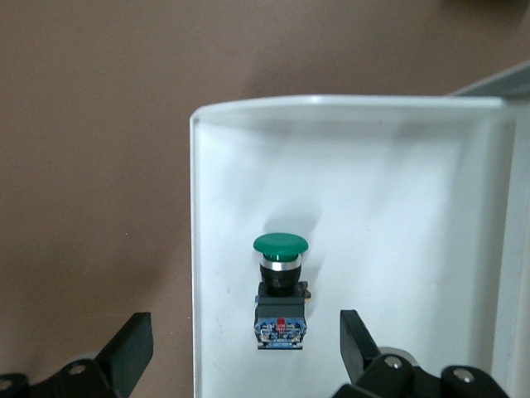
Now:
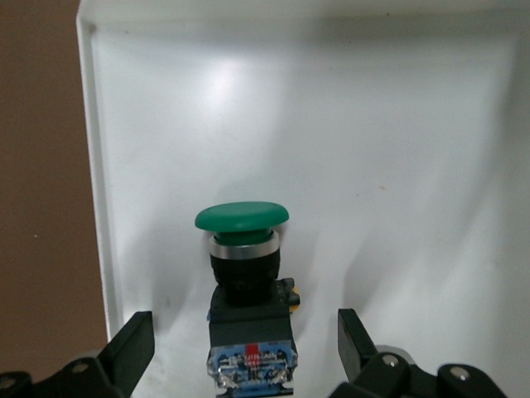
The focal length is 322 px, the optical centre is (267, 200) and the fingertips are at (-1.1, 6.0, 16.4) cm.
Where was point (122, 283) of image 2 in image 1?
[202, 275]
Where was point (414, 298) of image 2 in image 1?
[382, 300]
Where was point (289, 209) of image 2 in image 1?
[308, 241]
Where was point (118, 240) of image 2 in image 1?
[201, 250]
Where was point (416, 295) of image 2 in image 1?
[383, 298]
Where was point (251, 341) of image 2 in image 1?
[280, 316]
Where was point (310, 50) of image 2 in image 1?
[331, 142]
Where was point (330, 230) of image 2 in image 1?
[333, 253]
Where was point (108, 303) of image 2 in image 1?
[194, 287]
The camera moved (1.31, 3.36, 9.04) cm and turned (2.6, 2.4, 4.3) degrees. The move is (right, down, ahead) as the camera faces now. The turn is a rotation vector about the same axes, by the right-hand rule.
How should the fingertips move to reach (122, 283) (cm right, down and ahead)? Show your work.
Match in image 1: (202, 275)
Lens distortion: small
Corrected for the turn = (202, 275) rotated by (-2.6, -2.4, -4.3) degrees = (193, 297)
Parallax in x = 193 - 122 = 71 px
Pixels from centre = 193 - 267 = -74 px
Depth = (focal length * move right - pixels from centre * move ahead) / parallax = (322 * 1.31 - (-74) * 9.04) / 71 = (421.82 - (-668.96)) / 71 = 1090.78 / 71 = 15.4 cm
Right of the camera = (x - centre x) * depth / focal length = (122 - 267) * 15.4 / 322 = -6.9 cm
Down from the camera = (y - centre y) * depth / focal length = (283 - 200) * 15.4 / 322 = 4.0 cm
From the fingertips = (right, down, depth) - fingertips = (-6.9, 4.0, 15.4) - (-1.1, 6.0, 16.4) = (-5.8, -2.0, -1.0) cm
Between the fingers? no
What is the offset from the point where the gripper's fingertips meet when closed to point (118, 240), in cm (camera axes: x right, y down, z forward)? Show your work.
Match in image 1: (201, 250)
Lens distortion: small
Corrected for the turn = (201, 250) rotated by (-2.6, -2.4, -4.3) degrees = (191, 271)
Parallax in x = 191 - 118 = 73 px
Pixels from centre = 191 - 267 = -76 px
Depth = (focal length * move right - pixels from centre * move ahead) / parallax = (322 * 1.31 - (-76) * 9.04) / 73 = (421.82 - (-687.04)) / 73 = 1108.86 / 73 = 15.2 cm
Right of the camera = (x - centre x) * depth / focal length = (118 - 267) * 15.2 / 322 = -7.0 cm
Down from the camera = (y - centre y) * depth / focal length = (240 - 200) * 15.2 / 322 = 1.9 cm
From the fingertips = (right, down, depth) - fingertips = (-7.0, 1.9, 15.2) - (-1.1, 6.0, 16.4) = (-5.9, -4.1, -1.2) cm
Between the fingers? no
